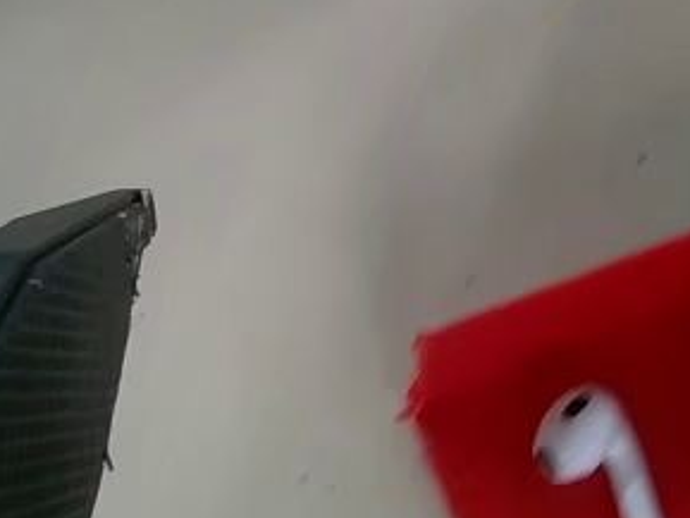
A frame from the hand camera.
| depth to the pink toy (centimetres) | Not in the image. |
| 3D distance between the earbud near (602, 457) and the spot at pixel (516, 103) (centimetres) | 11.0 |
